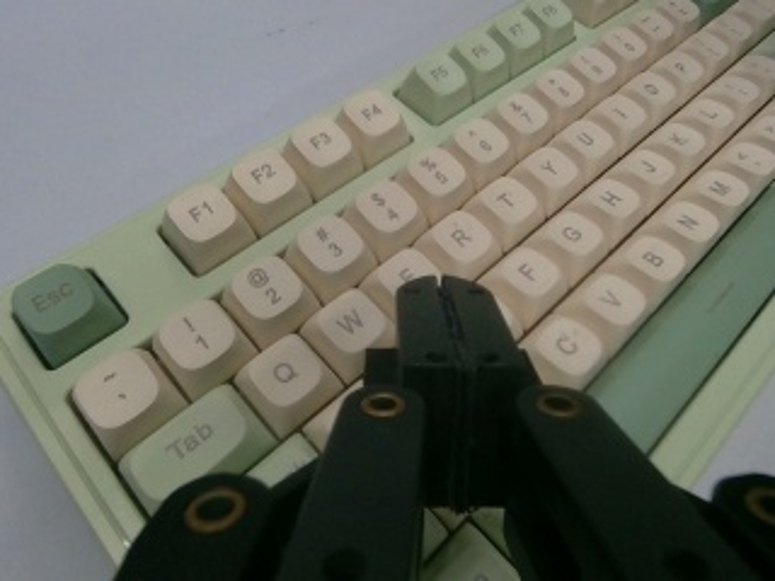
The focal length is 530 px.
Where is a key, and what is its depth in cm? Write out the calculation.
Location: (127, 400)
Edges: (99, 365), (150, 433)
Size in pixels = sqrt((150 - 99)^2 + (433 - 365)^2) = 85 px
Physical size: about 1.8 cm
Depth = focal length * physical size / size in pixels = 530 * 1.8 / 85 = 11.2 cm
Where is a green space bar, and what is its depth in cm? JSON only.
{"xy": [652, 378], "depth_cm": 12.0}
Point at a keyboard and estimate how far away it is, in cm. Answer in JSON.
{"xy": [618, 160], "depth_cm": 16.5}
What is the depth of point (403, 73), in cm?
17.4
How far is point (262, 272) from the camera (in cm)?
12.5
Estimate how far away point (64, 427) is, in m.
0.111
